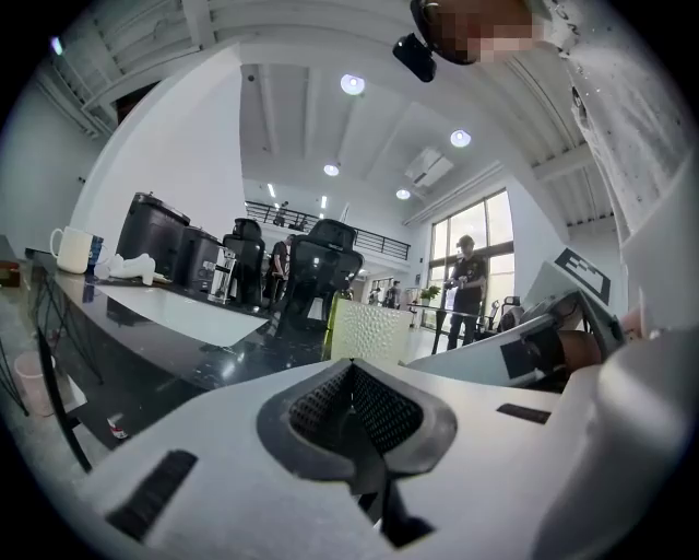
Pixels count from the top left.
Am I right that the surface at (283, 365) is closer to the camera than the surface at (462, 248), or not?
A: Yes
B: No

A: Yes

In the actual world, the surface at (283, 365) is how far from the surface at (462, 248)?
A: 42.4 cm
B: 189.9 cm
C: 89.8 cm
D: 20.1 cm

B: 189.9 cm

